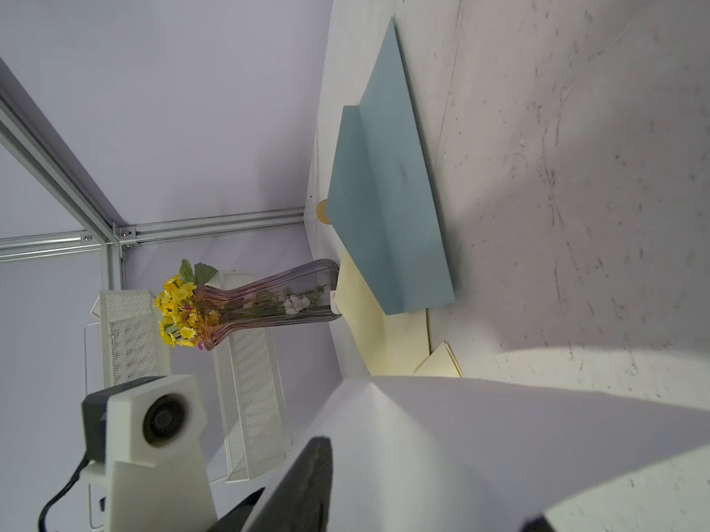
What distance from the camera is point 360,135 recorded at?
14.37 inches

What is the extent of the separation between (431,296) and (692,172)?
7.46 inches

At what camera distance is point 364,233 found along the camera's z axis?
1.145ft

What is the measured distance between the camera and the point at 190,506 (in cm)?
17.9

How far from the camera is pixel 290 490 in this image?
75 mm

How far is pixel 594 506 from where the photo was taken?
0.522ft

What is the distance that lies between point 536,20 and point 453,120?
0.075 metres

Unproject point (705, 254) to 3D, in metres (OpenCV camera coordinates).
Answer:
(0.120, -0.003, 0.100)

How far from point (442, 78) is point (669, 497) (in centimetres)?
24.4

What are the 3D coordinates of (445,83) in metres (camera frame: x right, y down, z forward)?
(0.063, -0.117, 0.221)

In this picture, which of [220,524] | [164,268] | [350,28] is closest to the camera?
[220,524]

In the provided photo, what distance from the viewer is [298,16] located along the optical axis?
0.428 meters

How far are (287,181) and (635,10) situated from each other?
26.81 inches

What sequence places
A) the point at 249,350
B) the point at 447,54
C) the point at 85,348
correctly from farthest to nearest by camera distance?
the point at 85,348
the point at 249,350
the point at 447,54

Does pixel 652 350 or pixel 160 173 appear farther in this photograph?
pixel 160 173

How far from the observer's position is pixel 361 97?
1.180ft

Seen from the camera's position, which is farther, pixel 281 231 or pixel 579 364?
pixel 281 231

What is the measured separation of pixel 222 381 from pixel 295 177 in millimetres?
413

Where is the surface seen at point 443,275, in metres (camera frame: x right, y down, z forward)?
(0.068, 0.006, 0.248)

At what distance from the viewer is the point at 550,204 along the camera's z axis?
0.513 feet

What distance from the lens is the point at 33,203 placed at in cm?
62.8

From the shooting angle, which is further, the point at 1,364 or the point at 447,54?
the point at 1,364
